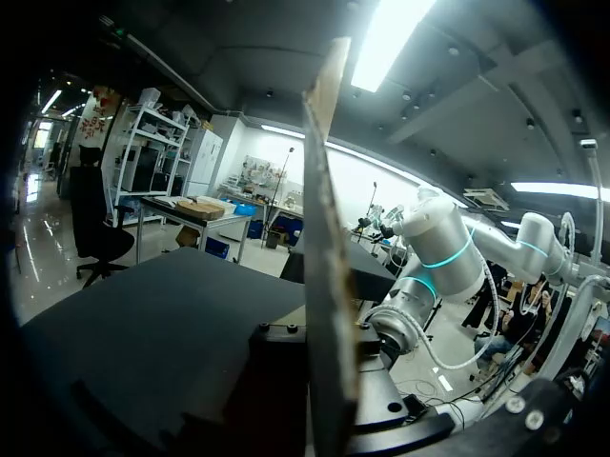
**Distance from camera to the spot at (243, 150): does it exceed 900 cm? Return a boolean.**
False

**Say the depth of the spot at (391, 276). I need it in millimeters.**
1272 mm

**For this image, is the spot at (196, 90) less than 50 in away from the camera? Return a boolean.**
False

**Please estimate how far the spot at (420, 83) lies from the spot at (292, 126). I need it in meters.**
2.889 m

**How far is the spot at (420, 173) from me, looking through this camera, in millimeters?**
4289 mm

